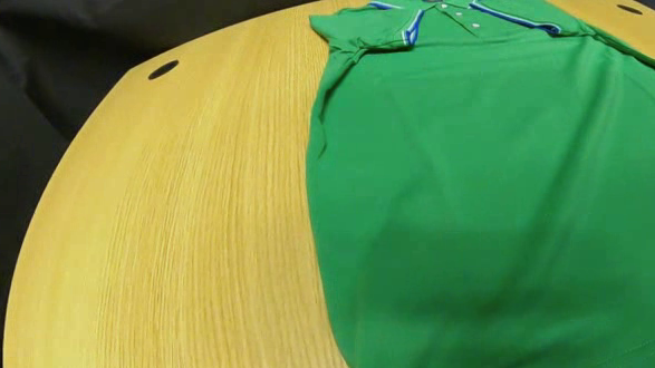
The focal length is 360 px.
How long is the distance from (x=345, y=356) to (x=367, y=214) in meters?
0.079

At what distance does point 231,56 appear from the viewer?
433 mm

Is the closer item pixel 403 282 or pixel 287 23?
pixel 403 282

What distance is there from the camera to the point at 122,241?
0.748 ft

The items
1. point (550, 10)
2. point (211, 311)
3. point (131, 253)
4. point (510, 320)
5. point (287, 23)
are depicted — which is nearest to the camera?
point (510, 320)

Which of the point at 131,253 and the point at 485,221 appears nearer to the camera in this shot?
the point at 485,221

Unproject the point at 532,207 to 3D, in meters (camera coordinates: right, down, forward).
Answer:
(0.100, 0.010, 0.154)

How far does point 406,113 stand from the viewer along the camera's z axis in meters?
0.233

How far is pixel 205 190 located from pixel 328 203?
9.5cm

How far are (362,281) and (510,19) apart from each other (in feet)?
1.274

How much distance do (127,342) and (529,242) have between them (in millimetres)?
227

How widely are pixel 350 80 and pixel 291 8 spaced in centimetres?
41.5

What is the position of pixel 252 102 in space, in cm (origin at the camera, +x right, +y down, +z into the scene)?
(-6.9, -8.4, 30.7)

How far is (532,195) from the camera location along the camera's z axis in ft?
0.523

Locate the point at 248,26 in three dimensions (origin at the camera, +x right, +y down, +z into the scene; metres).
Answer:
(-0.152, -0.312, 0.551)

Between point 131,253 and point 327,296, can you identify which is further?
point 131,253

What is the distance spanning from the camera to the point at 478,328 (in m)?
0.121

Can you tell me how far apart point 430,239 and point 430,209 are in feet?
0.066

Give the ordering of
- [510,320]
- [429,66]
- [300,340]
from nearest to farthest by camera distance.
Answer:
[510,320]
[300,340]
[429,66]

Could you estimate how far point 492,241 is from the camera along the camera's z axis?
0.146m

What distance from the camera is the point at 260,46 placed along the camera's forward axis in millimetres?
429

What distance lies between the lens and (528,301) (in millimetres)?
122

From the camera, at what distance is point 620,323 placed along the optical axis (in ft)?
0.331
